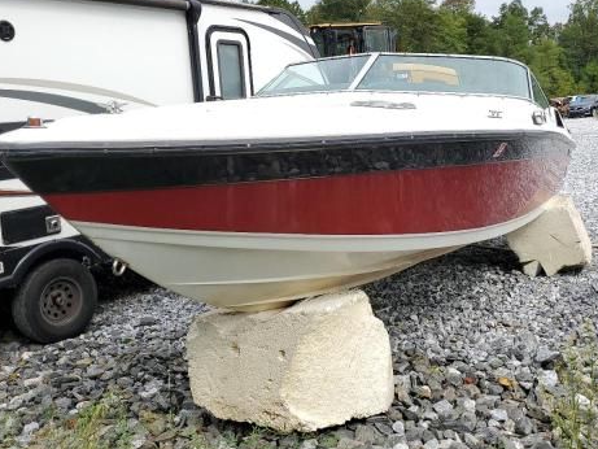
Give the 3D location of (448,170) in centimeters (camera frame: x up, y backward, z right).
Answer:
(32, -361, 88)

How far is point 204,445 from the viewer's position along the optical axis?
3.19 meters

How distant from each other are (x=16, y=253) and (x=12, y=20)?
1725 mm

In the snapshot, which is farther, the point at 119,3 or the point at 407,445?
the point at 119,3

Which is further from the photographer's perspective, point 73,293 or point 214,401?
point 73,293

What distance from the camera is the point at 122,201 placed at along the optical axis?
2961 millimetres

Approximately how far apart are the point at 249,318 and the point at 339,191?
0.86 m

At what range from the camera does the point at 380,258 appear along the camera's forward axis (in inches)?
139

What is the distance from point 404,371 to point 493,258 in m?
2.75

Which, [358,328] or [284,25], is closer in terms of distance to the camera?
[358,328]

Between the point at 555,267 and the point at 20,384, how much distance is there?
442 cm

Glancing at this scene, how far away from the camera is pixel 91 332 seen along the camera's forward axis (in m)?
5.13

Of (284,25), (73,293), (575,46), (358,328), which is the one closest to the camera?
(358,328)

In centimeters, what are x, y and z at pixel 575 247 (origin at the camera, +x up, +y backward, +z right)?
(-20, -544, 246)

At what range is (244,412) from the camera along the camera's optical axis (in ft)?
10.9

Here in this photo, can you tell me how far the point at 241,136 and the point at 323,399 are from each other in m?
1.42

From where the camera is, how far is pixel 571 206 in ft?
18.6

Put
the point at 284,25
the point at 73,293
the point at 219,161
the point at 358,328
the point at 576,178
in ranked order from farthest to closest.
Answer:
the point at 576,178 > the point at 284,25 > the point at 73,293 > the point at 358,328 > the point at 219,161

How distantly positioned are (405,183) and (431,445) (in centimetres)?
135

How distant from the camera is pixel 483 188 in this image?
4.02 m

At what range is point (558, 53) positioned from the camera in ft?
174

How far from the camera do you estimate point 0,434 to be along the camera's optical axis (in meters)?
3.56

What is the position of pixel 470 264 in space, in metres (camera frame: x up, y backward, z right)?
(-0.39, -6.13, 1.70)
